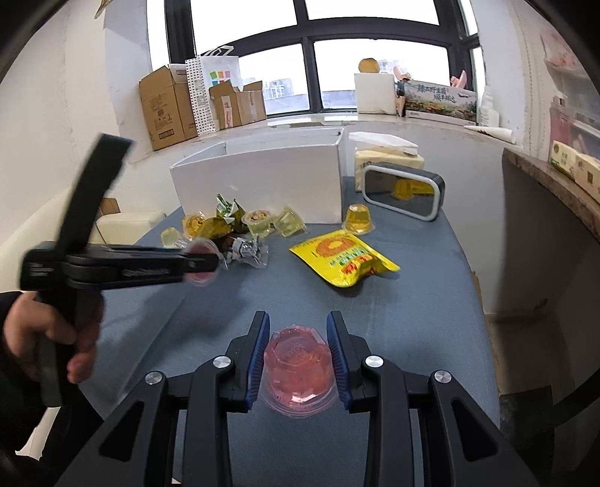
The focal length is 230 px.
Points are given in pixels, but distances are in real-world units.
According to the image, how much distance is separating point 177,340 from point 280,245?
17.8 centimetres

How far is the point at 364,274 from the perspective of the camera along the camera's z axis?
0.792 feet

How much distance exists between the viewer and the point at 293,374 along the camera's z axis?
9.4 cm

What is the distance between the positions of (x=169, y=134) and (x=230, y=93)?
1.087 feet

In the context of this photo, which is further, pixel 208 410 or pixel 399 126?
pixel 399 126

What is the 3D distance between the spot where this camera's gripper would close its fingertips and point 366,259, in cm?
11.5

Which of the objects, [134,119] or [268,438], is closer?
[268,438]

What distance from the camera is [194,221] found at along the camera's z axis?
337mm

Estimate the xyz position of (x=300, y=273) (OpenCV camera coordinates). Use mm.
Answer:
(5, 16, 261)

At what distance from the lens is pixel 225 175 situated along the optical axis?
323 mm

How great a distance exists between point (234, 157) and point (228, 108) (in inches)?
28.03

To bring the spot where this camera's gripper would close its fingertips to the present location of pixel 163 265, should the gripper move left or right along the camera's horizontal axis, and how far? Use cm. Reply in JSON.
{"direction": "left", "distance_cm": 8.5}

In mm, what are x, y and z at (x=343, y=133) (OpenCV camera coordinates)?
(89, -235, 379)

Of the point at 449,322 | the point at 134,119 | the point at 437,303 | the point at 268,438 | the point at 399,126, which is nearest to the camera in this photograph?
the point at 268,438

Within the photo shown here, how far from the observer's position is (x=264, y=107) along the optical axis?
92.3 cm

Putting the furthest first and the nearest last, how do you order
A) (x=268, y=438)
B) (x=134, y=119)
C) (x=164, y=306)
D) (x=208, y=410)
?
(x=134, y=119) > (x=164, y=306) > (x=268, y=438) > (x=208, y=410)

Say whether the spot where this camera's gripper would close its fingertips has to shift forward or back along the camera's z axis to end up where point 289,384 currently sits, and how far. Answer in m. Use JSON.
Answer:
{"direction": "back", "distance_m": 0.036}

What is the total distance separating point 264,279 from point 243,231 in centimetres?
11.4

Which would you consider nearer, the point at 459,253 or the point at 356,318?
the point at 356,318

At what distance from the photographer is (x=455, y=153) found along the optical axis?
447 millimetres

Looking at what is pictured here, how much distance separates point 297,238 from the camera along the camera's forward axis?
12.59 inches

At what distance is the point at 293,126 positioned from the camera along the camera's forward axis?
547mm

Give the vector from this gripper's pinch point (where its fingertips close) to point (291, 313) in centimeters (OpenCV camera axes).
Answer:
(-0.5, 1.6, 8.7)

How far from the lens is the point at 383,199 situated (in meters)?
0.376

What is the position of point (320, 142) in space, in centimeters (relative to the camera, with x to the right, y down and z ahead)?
(5.1, -24.6, 44.4)

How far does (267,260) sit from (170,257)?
6.24 inches

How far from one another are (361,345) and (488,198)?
688 millimetres
